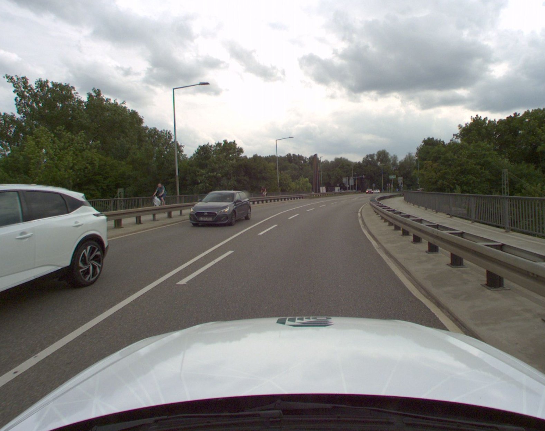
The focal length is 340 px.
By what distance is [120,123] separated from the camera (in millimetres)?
74811

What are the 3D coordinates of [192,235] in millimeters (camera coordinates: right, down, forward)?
(-2547, 618, 11208)

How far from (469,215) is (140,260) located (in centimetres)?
1067

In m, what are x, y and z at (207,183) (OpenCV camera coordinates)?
(-8.28, -4.07, 43.87)

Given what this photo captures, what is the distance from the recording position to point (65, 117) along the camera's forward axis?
66702 mm

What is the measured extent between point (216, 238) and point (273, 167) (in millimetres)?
41641

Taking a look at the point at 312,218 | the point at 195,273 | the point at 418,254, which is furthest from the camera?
the point at 312,218

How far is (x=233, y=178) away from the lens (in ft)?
147

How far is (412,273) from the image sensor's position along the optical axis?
18.8 feet

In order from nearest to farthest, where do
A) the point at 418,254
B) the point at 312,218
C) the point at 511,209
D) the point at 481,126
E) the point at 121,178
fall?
1. the point at 418,254
2. the point at 511,209
3. the point at 312,218
4. the point at 121,178
5. the point at 481,126

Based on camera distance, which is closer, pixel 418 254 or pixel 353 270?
pixel 353 270

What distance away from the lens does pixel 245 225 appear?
1396cm

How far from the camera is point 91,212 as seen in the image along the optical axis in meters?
5.80

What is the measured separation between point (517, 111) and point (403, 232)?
80007mm

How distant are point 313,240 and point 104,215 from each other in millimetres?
5613

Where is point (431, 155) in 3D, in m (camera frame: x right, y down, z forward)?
(29.52, -10.84, 59.53)

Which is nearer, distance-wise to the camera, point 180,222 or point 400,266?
point 400,266

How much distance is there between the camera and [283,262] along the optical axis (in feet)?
22.9

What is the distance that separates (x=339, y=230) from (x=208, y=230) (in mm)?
4688

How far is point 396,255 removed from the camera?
722 cm

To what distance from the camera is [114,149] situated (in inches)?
2593

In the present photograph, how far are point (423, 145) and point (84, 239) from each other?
71.9 meters

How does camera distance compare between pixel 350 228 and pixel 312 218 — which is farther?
pixel 312 218
